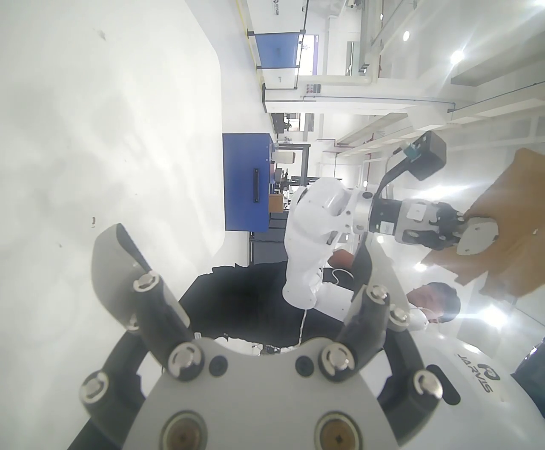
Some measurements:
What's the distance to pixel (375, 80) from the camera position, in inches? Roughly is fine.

~216 in.

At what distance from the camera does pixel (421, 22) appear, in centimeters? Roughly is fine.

~432 cm.

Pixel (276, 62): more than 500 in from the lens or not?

No.

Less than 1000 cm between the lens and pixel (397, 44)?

Yes.

